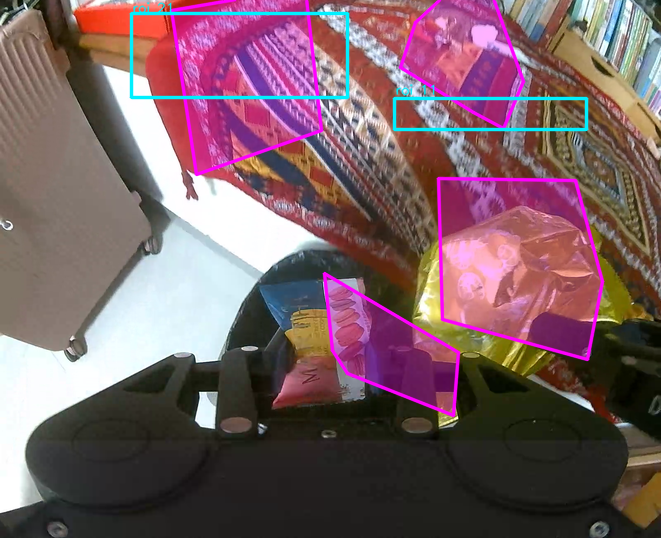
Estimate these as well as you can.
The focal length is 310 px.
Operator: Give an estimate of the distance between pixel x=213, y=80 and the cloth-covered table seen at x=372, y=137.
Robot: Close to 15.8 centimetres.
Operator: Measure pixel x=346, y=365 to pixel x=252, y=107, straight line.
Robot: Around 23.1 centimetres.
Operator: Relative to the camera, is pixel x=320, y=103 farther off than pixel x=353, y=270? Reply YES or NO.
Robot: NO
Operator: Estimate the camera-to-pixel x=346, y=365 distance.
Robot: Maybe 13.2 centimetres.
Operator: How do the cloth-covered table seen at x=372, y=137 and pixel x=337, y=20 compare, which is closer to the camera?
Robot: Going with the cloth-covered table seen at x=372, y=137.
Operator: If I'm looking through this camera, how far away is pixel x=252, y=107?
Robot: 24.8 centimetres.
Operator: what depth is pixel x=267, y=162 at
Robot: 31.0 centimetres.
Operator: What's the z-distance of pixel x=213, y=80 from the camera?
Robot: Around 23.9 centimetres.
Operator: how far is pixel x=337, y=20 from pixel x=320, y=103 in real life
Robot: That's roughly 17.7 centimetres.
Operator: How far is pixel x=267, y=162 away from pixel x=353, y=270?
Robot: I get 20.4 centimetres.
